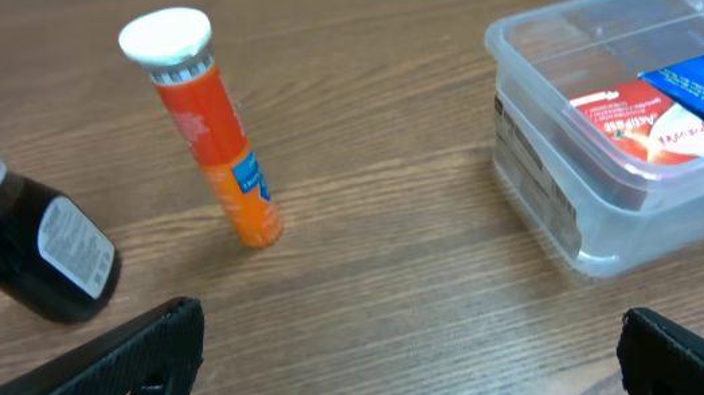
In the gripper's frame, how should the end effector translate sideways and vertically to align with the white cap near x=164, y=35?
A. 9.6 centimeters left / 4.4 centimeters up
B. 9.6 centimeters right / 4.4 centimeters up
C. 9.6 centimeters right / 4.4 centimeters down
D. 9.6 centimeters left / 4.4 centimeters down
A
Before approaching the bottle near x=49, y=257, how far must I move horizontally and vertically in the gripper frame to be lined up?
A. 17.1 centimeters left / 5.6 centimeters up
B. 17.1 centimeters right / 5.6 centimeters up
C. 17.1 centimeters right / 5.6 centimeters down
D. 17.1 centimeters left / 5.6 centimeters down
D
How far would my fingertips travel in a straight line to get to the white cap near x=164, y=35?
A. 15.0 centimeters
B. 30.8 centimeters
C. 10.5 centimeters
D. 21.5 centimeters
A
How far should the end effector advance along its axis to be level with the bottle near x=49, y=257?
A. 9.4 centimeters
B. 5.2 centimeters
A
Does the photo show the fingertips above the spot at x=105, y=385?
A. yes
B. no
A
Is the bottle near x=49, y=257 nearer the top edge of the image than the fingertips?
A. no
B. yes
B
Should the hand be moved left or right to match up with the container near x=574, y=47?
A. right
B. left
A
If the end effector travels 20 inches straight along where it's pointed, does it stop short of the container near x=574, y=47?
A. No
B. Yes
A
